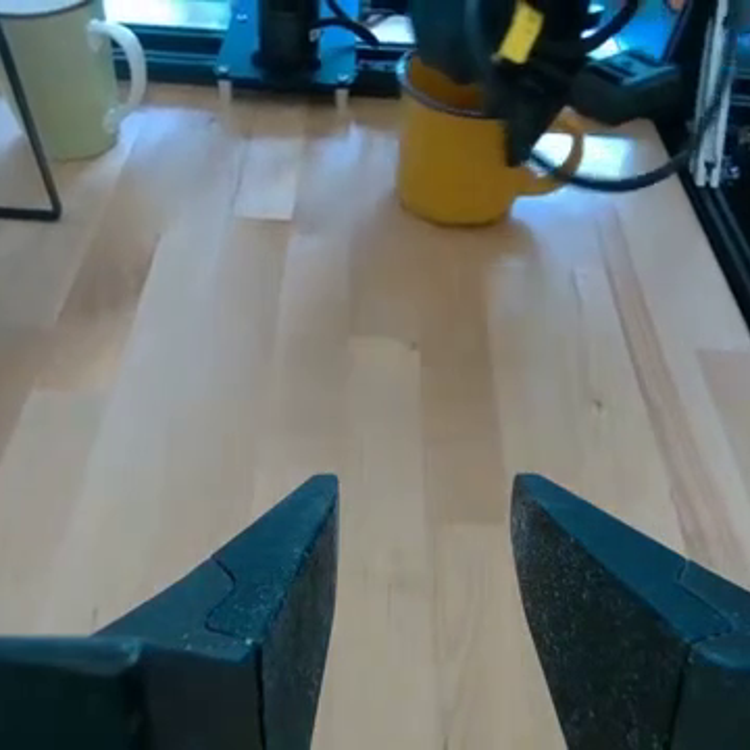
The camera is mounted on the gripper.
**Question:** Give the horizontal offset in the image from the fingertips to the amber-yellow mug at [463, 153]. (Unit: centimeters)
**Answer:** 6.2 right

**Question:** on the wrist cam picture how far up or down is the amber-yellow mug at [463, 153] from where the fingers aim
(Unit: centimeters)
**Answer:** 4.5 up

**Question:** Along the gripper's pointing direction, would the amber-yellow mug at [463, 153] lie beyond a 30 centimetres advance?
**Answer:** yes

